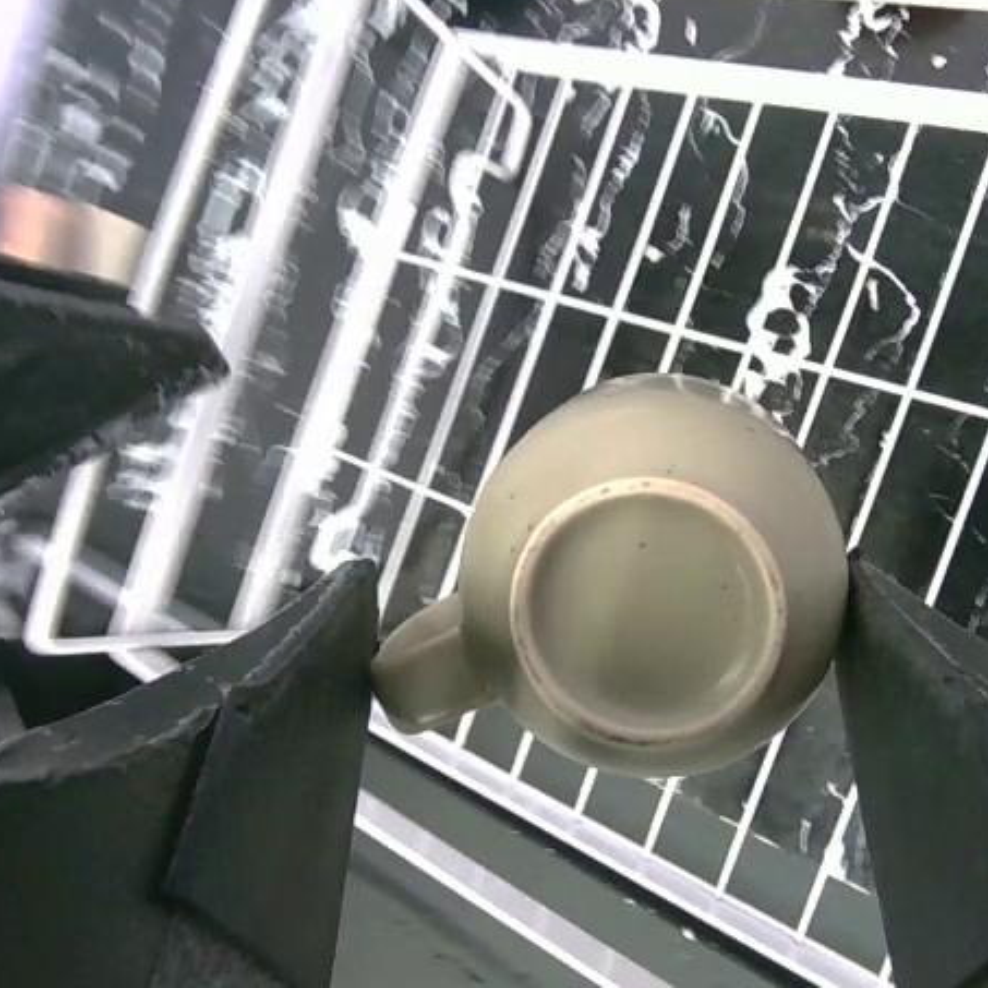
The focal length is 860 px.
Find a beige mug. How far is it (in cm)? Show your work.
Pixel: (651, 600)
Edges: (549, 743), (763, 413)
Size in the image = √((763 − 549)² + (743 − 413)²) = 393 px
True size ≈ 5.9 cm
Distance from the camera = focal length × true size ÷ size in the image = 860 × 5.9 ÷ 393 = 12.9 cm
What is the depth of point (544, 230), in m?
0.372
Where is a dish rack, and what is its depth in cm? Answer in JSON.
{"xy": [432, 219], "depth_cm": 39.7}
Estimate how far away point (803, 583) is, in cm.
12.4
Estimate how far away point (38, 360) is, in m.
0.172
